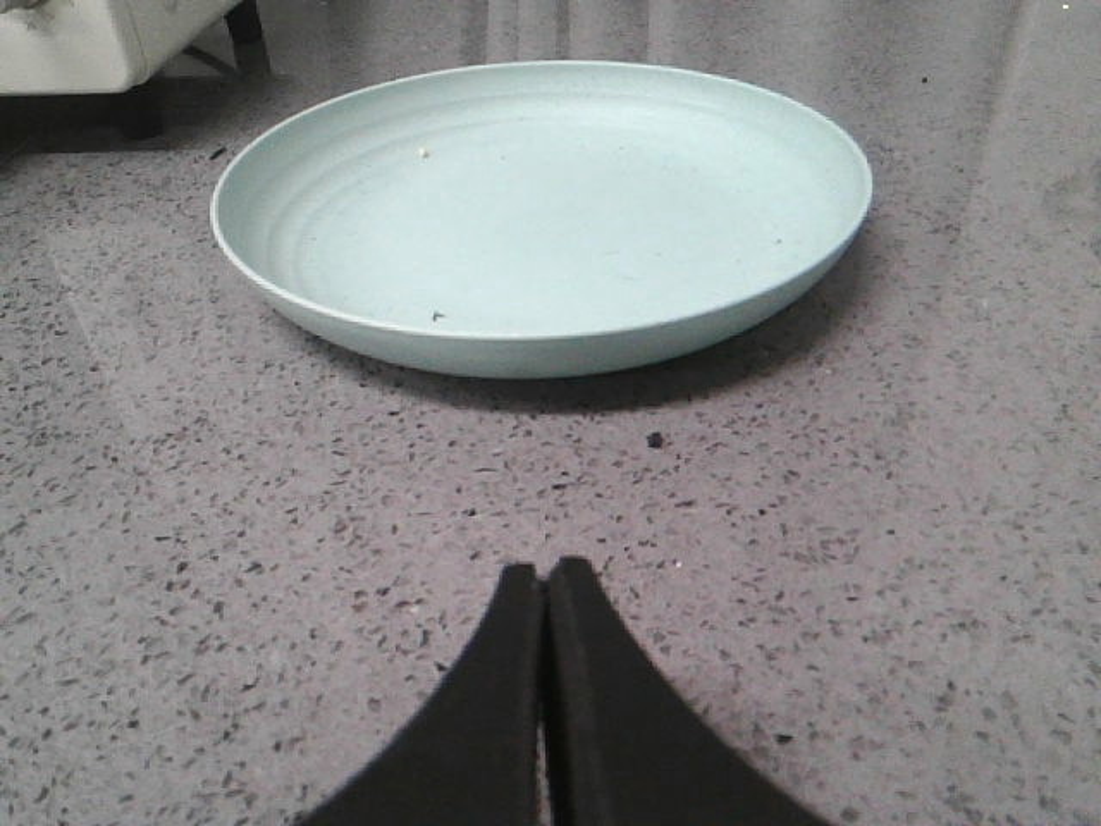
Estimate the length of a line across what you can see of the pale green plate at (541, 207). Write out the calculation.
Physical size ≈ 18.1 cm
Opposite edges: (210, 220), (864, 220)
Apparent size = 864 − 210 = 654 px
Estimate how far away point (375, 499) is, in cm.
18.9
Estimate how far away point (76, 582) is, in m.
0.174
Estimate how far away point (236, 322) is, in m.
0.250
